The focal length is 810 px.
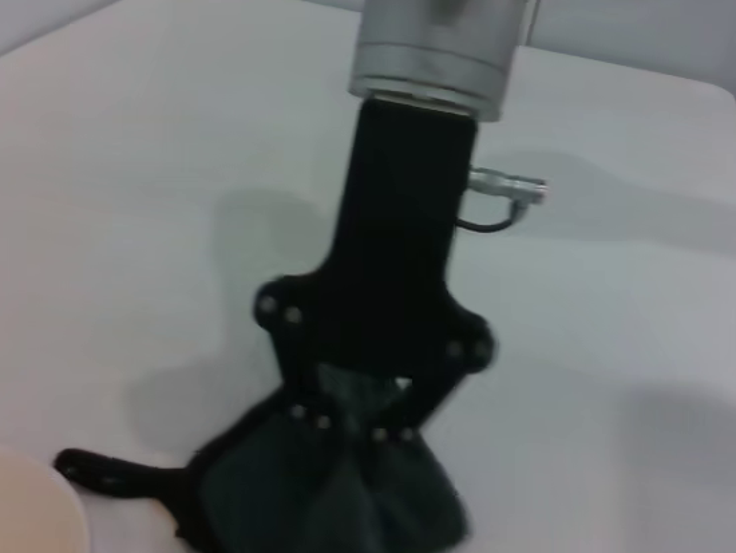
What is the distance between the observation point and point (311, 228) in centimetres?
50.0

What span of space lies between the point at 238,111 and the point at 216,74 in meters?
0.074

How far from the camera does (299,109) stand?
2.117ft

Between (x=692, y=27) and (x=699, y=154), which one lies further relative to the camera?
(x=692, y=27)

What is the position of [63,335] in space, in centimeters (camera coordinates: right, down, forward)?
(-14.6, 2.8, 39.2)

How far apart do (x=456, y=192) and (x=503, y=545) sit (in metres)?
0.150

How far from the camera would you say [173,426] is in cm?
35.4

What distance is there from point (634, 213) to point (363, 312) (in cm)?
35.9

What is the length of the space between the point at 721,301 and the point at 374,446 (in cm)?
29.1

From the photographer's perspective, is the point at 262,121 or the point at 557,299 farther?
the point at 262,121

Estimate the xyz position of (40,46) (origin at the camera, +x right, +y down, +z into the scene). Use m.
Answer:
(-0.271, -0.191, 0.677)

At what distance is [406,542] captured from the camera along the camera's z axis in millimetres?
300

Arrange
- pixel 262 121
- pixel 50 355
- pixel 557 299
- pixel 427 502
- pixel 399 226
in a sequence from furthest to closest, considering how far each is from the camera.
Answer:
1. pixel 262 121
2. pixel 557 299
3. pixel 50 355
4. pixel 427 502
5. pixel 399 226

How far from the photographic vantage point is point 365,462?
29.7cm

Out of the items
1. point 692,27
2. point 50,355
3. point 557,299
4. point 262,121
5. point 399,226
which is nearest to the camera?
point 399,226

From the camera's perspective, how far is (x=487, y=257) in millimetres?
500

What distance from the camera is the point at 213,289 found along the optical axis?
437mm

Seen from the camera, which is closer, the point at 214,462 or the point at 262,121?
the point at 214,462

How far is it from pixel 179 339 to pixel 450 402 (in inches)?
5.32

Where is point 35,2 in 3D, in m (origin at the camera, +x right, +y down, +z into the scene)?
(-0.275, -0.228, 0.676)

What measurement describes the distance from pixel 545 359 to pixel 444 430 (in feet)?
0.268

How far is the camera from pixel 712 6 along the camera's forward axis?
2.554ft

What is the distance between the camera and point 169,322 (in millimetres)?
410
